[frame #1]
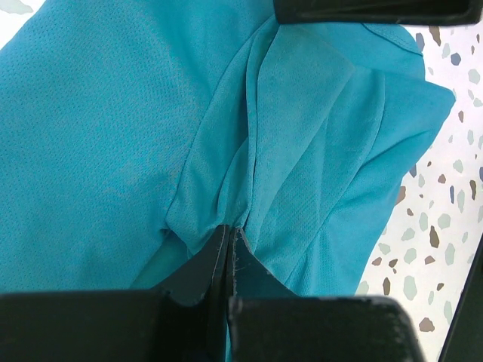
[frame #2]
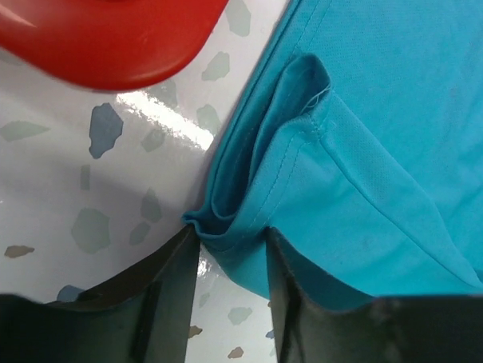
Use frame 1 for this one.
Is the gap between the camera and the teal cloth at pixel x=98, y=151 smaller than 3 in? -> No
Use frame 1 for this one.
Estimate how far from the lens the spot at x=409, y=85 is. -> About 8.5 in
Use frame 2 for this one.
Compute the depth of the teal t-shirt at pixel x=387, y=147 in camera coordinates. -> About 8.1 in
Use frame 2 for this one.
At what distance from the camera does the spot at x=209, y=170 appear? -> About 5.9 in
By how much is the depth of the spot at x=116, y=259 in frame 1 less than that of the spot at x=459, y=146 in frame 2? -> 4.1 in
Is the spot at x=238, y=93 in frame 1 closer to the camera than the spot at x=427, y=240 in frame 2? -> Yes
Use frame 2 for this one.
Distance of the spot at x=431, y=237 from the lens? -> About 9.1 in
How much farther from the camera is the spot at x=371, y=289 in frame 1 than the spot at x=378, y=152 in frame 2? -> 1.4 in
